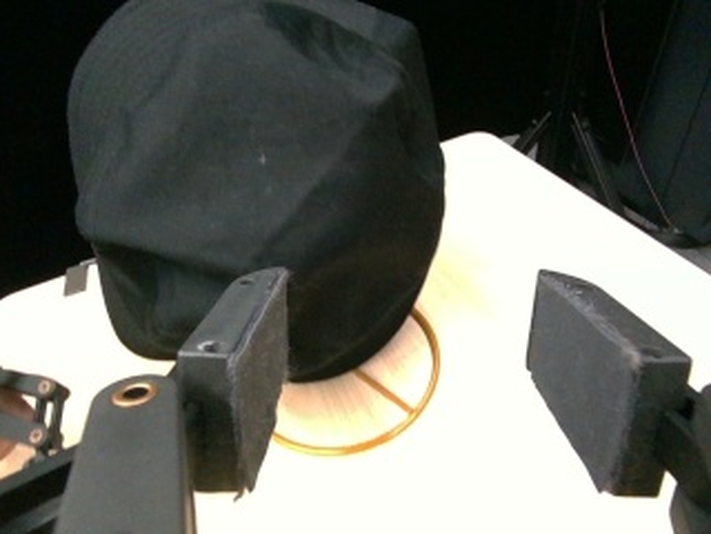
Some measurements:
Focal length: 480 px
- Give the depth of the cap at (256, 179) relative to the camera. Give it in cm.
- 20 centimetres.
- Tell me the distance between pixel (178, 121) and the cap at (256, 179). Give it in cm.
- 4 centimetres.
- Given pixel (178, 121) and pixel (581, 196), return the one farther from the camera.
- Pixel (581, 196).
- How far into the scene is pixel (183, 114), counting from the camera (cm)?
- 20 centimetres.
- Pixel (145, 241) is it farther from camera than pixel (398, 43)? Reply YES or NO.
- NO.
